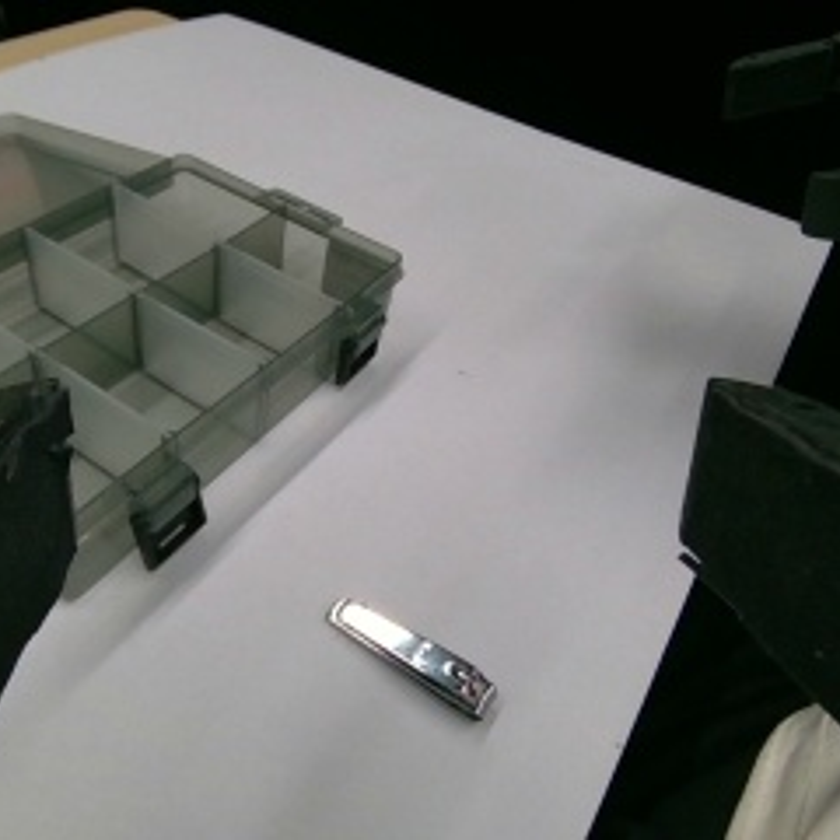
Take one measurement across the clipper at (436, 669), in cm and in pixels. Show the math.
Actual span ≈ 5.8 cm
Edge pixels: (337, 603), (492, 706)
Span in the image = sqrt((492 - 337)^2 + (706 - 603)^2) = 186 px
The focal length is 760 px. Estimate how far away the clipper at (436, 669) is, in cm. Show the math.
Distance = focal length * actual span / span in the image = 760 * 5.8 / 186 = 23.7 cm
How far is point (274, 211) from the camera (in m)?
0.36
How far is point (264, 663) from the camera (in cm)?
23.7
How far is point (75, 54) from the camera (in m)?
0.54
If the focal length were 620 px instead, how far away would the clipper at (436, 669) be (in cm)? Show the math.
Distance = focal length * actual span / span in the image = 620 * 5.8 / 186 = 19.3 cm
